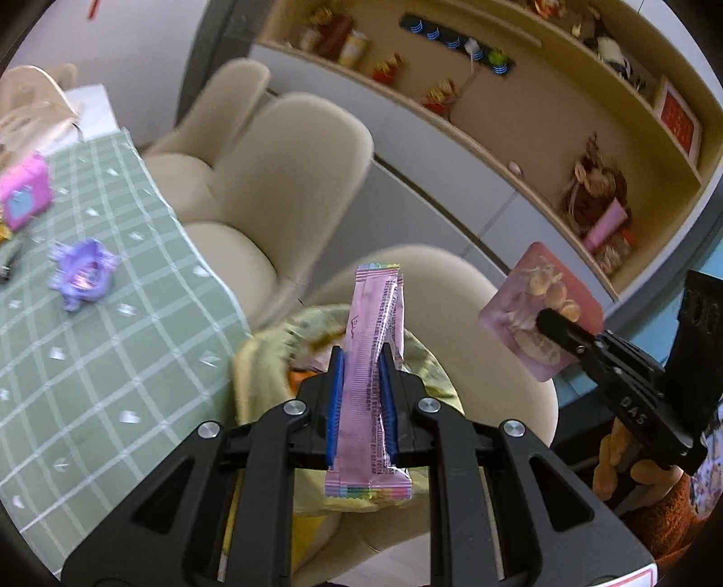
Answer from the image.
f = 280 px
Q: As seen in the photo, which lies farther from the camera: the yellow trash bag seen at (425, 361) or the pink wrapper seen at (370, 383)?
A: the yellow trash bag
Q: Tell me: the spot at pixel (383, 184) or the spot at pixel (303, 157), which is nearer the camera?
A: the spot at pixel (303, 157)
Q: The spot at pixel (291, 268) is how far from the camera in centimeters?
A: approximately 67.7 centimeters
Q: Tell me the distance from the camera to the spot at pixel (452, 187). In centimeters, please.
A: approximately 69.8 centimeters
Q: I'd like to know the distance between the pink wrapper seen at (370, 383) and the spot at pixel (431, 131). In centimeters, please.
A: approximately 74.7 centimeters
Q: Compared with the spot at pixel (304, 62), is the spot at pixel (431, 131) farther from the camera? True or false?
A: false
Q: What's the z-distance of the spot at pixel (515, 286) from the camera in centimeters?
A: approximately 17.0 centimeters
